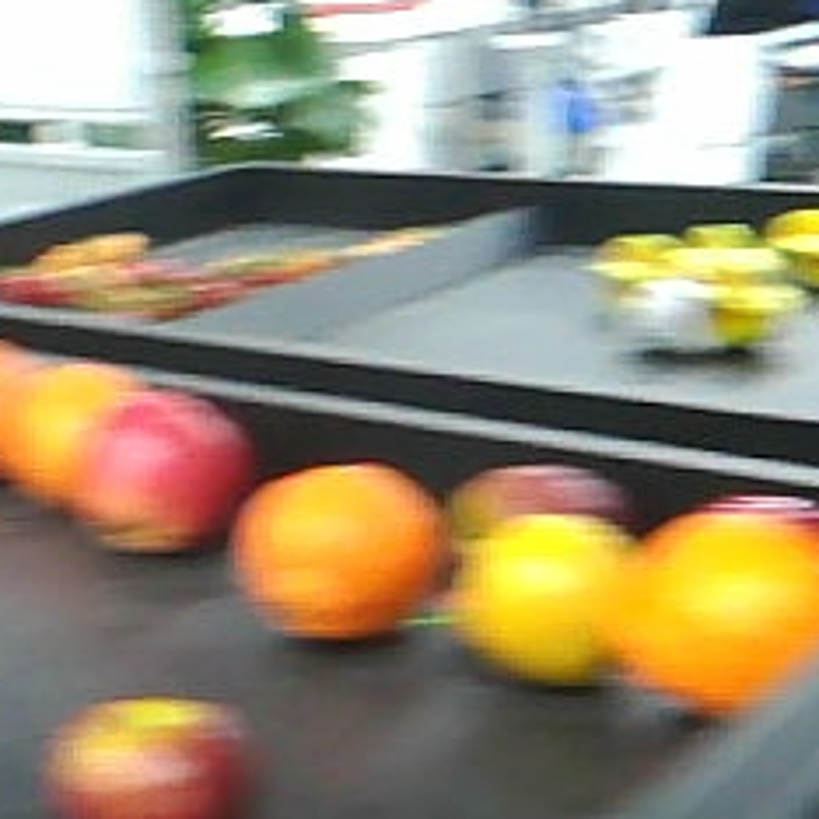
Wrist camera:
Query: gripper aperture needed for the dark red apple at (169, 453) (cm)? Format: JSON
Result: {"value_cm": 9.7}
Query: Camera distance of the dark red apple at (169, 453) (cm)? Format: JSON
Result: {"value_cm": 99.9}
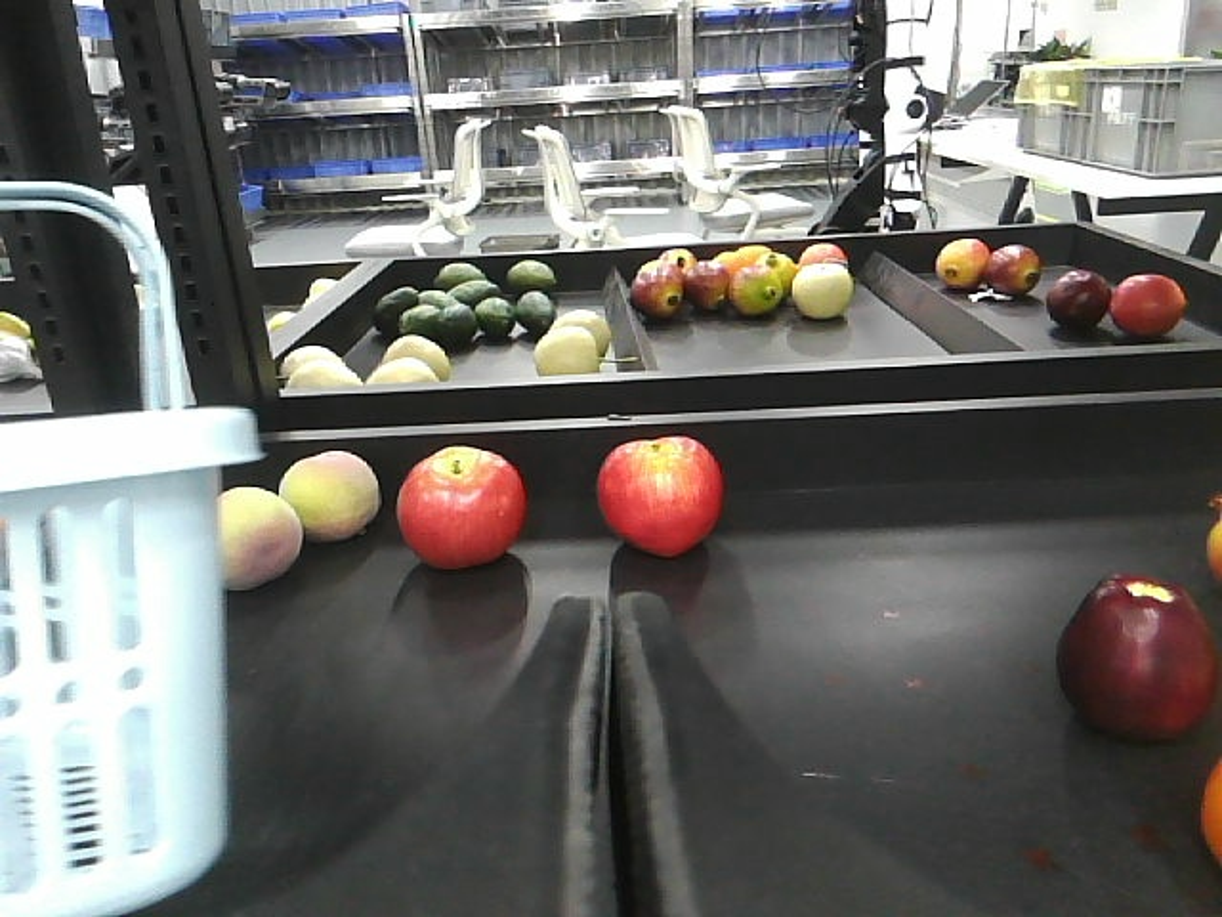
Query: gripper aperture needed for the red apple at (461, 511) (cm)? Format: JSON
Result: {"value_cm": 9.7}
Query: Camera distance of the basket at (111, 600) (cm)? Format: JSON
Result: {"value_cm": 31.7}
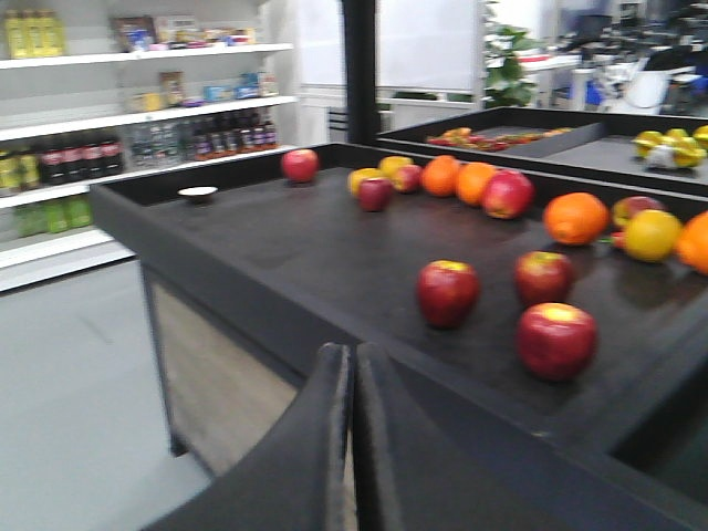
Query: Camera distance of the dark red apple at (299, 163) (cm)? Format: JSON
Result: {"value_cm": 143.6}
